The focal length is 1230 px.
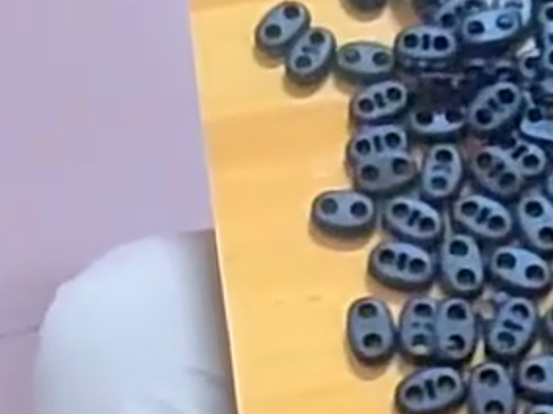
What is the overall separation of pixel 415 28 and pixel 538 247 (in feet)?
0.29

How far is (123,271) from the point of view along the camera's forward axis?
0.47m

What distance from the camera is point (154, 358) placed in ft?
1.44

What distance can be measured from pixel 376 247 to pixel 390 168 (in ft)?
0.09

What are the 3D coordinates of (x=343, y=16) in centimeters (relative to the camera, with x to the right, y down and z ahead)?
(2.4, -6.8, 43.7)

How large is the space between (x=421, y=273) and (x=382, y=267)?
1.3 cm

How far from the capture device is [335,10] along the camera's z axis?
0.44m

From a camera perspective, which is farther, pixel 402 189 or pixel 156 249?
pixel 156 249

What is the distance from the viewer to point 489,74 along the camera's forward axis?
1.357 feet

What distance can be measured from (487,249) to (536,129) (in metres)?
0.04

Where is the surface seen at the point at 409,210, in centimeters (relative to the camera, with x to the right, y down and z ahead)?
(4.4, 0.1, 40.1)

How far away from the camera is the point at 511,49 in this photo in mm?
417

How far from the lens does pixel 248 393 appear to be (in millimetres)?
392

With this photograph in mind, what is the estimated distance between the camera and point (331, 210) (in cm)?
40.4

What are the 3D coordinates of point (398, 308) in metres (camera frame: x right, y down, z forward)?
(0.039, 0.032, 0.391)

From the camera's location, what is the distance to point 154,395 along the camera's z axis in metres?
0.43

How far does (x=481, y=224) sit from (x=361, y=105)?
0.195 ft

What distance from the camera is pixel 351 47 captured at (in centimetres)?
42.9

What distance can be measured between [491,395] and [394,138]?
9.3 cm
